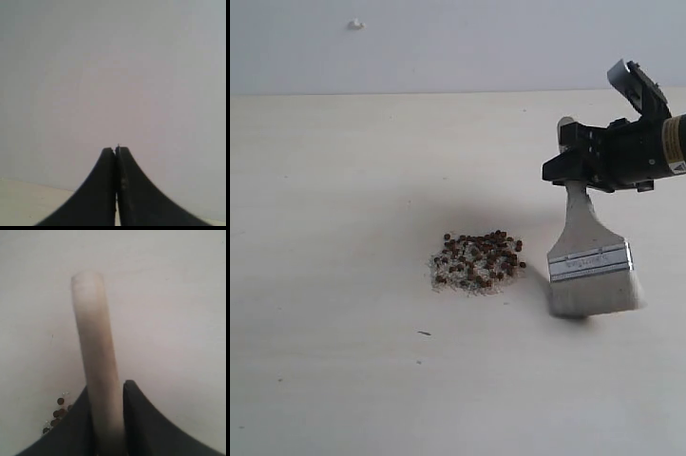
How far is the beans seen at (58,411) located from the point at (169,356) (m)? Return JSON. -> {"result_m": 0.146}
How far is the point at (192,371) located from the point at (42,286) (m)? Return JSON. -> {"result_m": 0.263}
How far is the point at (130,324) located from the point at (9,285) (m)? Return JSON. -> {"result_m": 0.315}
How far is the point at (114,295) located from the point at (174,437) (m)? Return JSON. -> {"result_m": 0.185}
